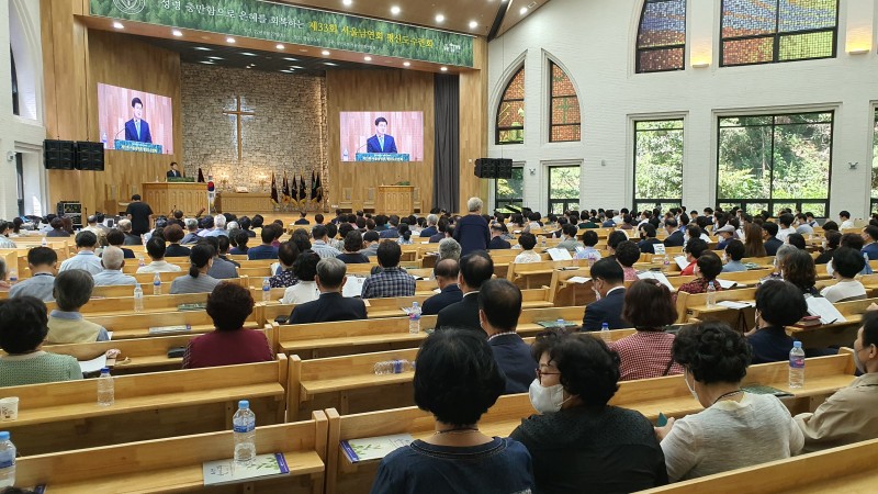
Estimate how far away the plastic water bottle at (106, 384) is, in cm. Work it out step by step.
Endpoints: (105, 366), (105, 406)
Actual size ≈ 18.5 cm
Size in the image = 406 - 366 = 40 px
Focal length ≈ 680 px
Depth = focal length × actual size / size in the image = 680 × 18.5 / 40 = 314.5 cm
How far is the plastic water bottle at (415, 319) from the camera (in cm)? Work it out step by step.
Endpoints: (414, 301), (414, 333)
Actual size ≈ 22.5 cm
Size in the image = 333 - 301 = 32 px
Depth = focal length × actual size / size in the image = 680 × 22.5 / 32 = 478.1 cm
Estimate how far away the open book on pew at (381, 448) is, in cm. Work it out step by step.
Endpoints: (340, 447), (414, 439)
Actual size ≈ 28.4 cm
Size in the image = √((414 - 340)² + (447 - 439)²) = 74 px
Depth = focal length × actual size / size in the image = 680 × 28.4 / 74 = 261.0 cm
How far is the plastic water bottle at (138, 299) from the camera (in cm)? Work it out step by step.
Endpoints: (138, 283), (138, 311)
Actual size ≈ 22.6 cm
Size in the image = 311 - 283 = 28 px
Depth = focal length × actual size / size in the image = 680 × 22.6 / 28 = 548.9 cm
